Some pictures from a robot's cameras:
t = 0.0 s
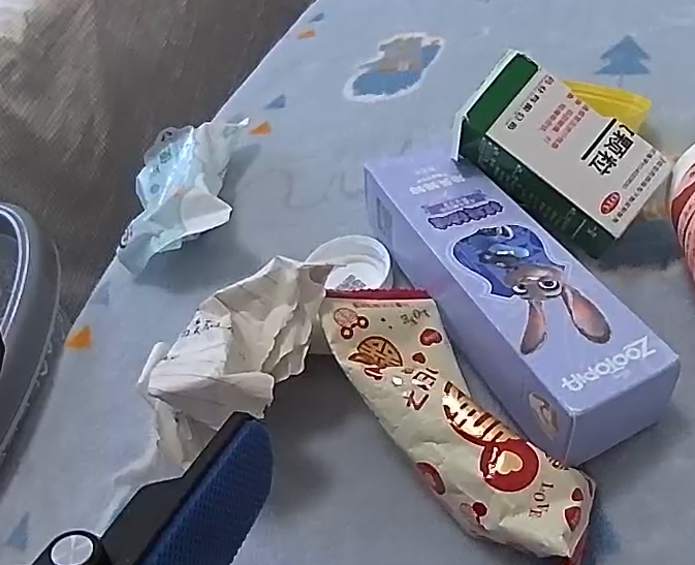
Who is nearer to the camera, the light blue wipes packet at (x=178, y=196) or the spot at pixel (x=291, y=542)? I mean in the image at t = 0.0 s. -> The spot at pixel (x=291, y=542) is closer.
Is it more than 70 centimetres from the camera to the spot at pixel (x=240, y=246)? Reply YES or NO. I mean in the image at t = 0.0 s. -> NO
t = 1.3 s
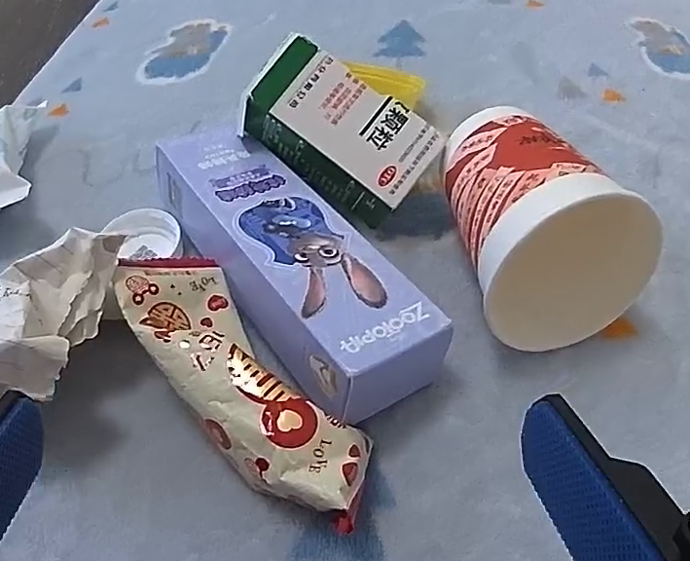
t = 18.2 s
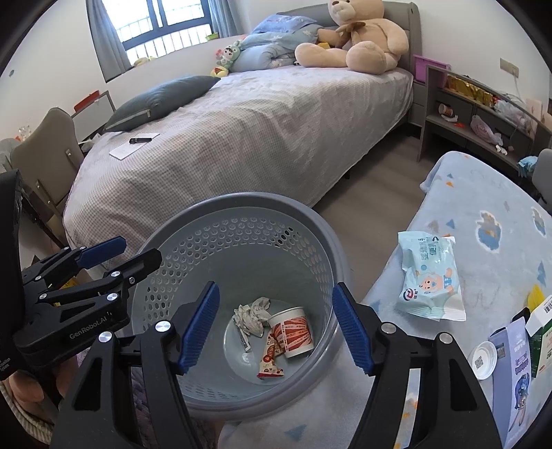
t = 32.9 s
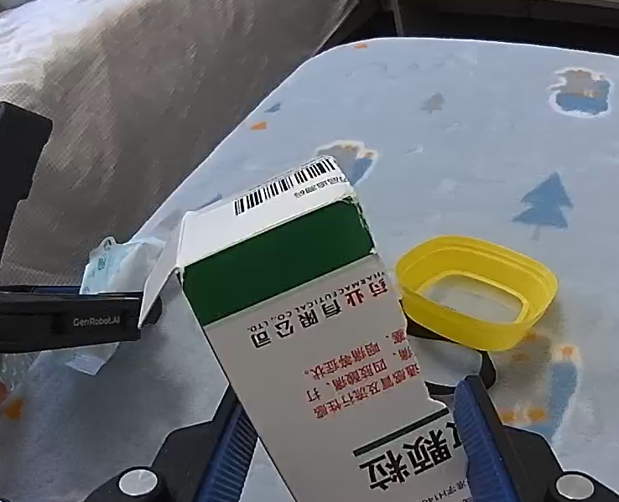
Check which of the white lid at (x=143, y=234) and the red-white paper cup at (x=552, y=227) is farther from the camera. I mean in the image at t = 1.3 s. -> The white lid.
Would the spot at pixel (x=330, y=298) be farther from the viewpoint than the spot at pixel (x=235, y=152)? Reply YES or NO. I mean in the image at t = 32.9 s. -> NO
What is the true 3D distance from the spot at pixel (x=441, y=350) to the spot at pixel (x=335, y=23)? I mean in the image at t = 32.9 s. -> I'd say 123 centimetres.
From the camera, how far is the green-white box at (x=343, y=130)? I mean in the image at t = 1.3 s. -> Around 24 centimetres.
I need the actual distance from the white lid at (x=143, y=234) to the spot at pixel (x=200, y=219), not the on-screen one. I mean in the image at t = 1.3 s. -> They're about 5 centimetres apart.
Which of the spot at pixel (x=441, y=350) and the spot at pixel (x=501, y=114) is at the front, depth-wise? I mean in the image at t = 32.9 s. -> The spot at pixel (x=441, y=350) is closer.
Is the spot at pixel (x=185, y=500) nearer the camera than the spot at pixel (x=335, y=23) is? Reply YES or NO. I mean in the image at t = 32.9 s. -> YES
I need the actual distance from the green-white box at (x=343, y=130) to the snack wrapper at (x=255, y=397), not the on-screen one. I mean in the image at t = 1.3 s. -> 12 centimetres
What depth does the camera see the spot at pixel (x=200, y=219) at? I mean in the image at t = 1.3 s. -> Around 24 centimetres.
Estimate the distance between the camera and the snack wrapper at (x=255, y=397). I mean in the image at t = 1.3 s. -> 17 centimetres, roughly.
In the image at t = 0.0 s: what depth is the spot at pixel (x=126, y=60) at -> Maybe 82 centimetres.
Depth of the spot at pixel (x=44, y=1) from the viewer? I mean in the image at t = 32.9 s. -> Somewhere near 121 centimetres.
